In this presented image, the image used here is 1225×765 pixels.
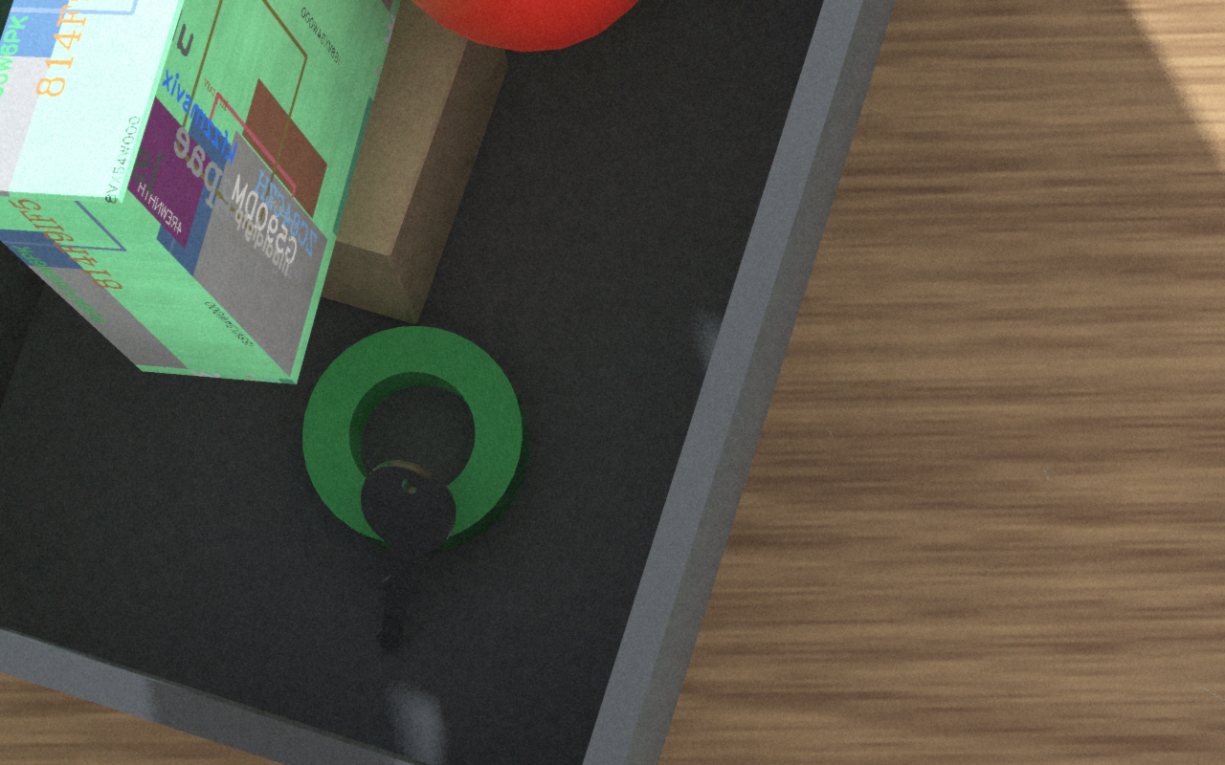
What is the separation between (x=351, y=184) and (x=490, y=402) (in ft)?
0.23

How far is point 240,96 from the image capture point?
1.755 feet

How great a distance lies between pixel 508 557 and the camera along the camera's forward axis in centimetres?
66.0

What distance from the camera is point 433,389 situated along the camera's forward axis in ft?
2.19

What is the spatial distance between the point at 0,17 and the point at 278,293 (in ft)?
0.34

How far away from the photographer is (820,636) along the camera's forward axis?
25.74 inches

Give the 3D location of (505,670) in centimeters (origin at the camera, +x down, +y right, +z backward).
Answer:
(7.3, -2.7, -65.4)

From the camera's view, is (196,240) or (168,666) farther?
(168,666)

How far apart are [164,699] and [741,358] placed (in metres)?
0.14

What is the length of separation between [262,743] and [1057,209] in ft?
0.85

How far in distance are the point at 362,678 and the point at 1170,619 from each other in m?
0.20

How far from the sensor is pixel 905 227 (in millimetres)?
671

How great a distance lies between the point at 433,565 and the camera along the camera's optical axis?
0.66 m

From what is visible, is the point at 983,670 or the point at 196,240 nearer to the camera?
the point at 196,240

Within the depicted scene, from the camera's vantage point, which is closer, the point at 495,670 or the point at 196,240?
the point at 196,240

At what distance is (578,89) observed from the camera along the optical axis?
0.68m

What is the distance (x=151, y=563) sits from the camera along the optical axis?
0.67 metres

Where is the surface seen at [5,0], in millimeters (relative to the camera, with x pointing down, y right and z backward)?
(-89, -141, -598)

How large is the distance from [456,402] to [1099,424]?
0.541ft

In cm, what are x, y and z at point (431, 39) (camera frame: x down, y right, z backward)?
(-8.3, -4.4, -62.3)

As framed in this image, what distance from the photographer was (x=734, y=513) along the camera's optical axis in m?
0.66
